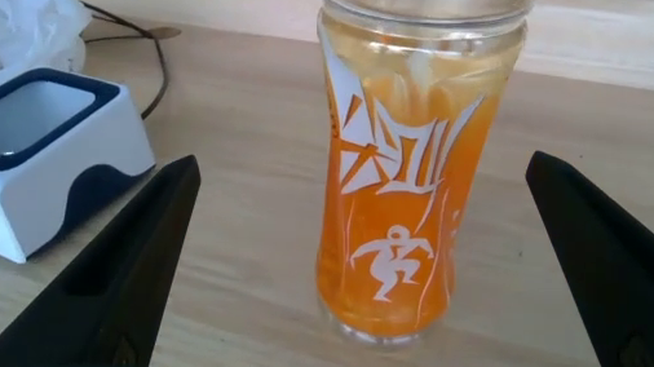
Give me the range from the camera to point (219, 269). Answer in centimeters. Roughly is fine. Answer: 26
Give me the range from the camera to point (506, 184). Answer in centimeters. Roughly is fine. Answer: 32
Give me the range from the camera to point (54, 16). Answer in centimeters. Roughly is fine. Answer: 42
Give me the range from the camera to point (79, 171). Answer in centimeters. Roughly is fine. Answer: 26
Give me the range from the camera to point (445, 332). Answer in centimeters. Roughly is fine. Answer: 23
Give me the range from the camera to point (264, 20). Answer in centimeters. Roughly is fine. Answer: 57
